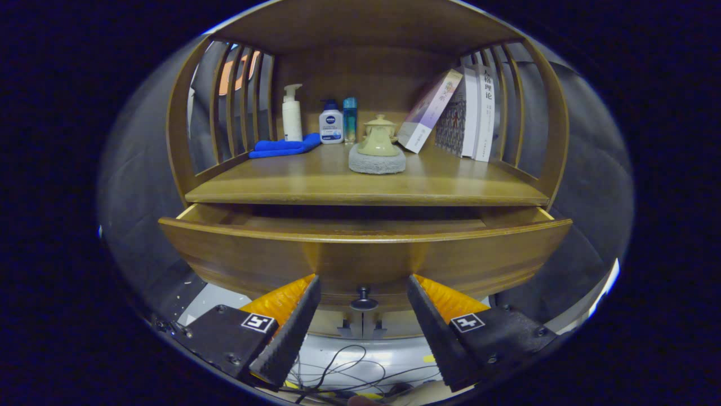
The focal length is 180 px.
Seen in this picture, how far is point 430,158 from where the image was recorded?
298mm

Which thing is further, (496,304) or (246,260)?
(496,304)

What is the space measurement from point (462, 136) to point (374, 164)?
0.241 meters

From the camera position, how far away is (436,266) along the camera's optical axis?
131 millimetres

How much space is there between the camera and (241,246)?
0.121 meters

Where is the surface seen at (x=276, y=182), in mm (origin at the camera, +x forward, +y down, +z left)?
(191, -30, 103)

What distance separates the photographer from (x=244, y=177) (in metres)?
0.217

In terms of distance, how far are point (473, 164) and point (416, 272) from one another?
10.40 inches

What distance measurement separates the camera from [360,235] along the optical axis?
121 millimetres

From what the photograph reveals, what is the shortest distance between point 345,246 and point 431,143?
46.1 cm

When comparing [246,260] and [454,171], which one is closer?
[246,260]

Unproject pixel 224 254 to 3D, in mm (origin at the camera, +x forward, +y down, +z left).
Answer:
(128, 54, 136)

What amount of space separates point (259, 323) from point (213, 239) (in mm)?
114

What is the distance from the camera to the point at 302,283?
0.393ft

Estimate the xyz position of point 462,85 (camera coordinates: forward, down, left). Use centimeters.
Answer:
(24.6, -28.1, -19.9)

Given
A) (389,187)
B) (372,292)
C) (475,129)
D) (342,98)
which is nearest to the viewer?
(372,292)

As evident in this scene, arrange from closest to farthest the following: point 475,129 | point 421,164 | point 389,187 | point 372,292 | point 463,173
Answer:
point 372,292 < point 389,187 < point 463,173 < point 421,164 < point 475,129

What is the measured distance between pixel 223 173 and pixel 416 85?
0.514 meters

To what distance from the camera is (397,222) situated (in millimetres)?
316

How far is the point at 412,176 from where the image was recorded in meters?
0.208

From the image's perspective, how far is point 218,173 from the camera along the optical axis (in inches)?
9.37

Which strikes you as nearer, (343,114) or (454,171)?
(454,171)

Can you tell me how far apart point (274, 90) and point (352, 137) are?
29.7cm
